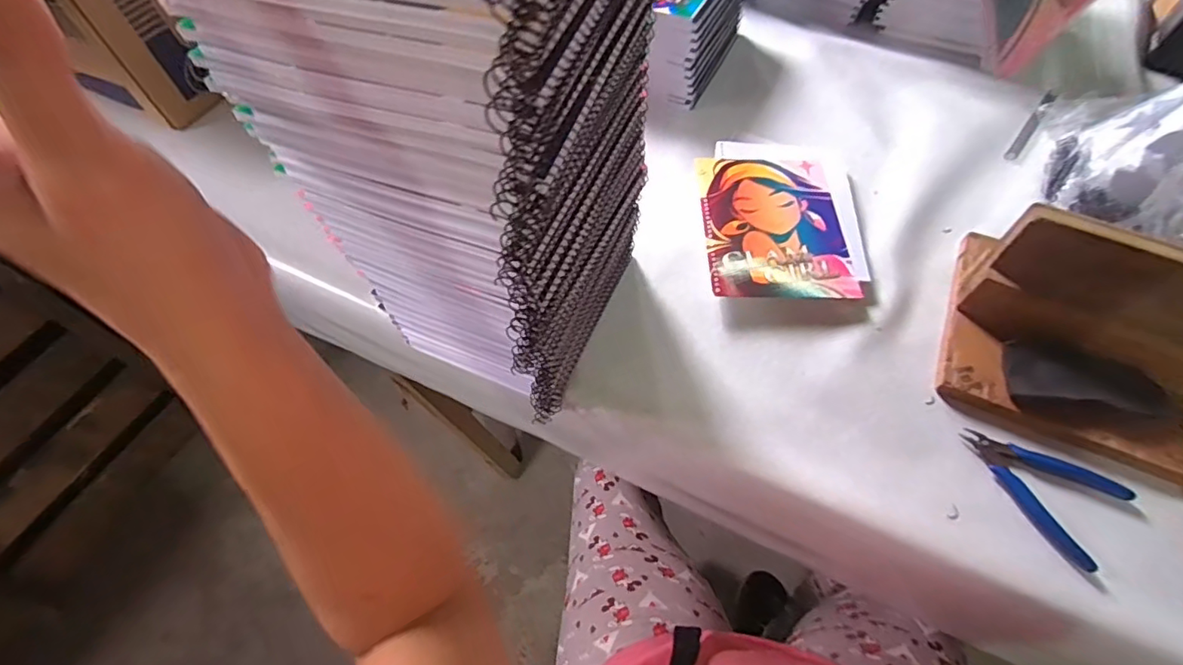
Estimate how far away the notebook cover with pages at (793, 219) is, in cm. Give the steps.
Edges: (702, 219), (857, 219)
Actual size parallel to the image plane ≈ 16.9 cm
Size in pixels = 857 - 702 = 155 px
Focal length ≈ 550 px
Distance from the camera = focal length * actual size / size in pixels = 550 * 16.9 / 155 = 60.0 cm
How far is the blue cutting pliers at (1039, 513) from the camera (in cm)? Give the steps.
Edges: (959, 434), (1097, 571)
Actual size parallel to the image plane ≈ 16.2 cm
Size in pixels = sqrt((1097 - 959)^2 + (571 - 434)^2) = 194 px
Distance from the camera = focal length * actual size / size in pixels = 550 * 16.2 / 194 = 45.9 cm
